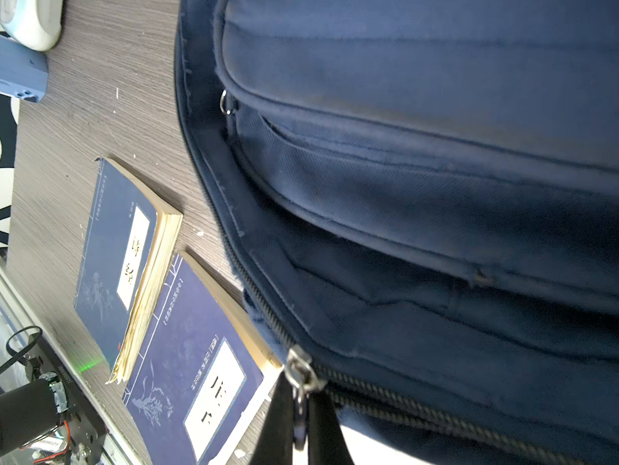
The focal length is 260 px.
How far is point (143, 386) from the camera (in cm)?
26.3
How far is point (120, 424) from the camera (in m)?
0.307
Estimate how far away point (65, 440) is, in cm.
33.5
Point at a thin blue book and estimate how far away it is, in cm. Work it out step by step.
Position in the image: (132, 223)
Edges: (108, 363), (141, 182)
Size in pixels = sqrt((141 - 108)^2 + (363 - 182)^2) = 184 px
Real size ≈ 18.8 cm
Distance = focal length * real size / size in pixels = 260 * 18.8 / 184 = 26.6 cm
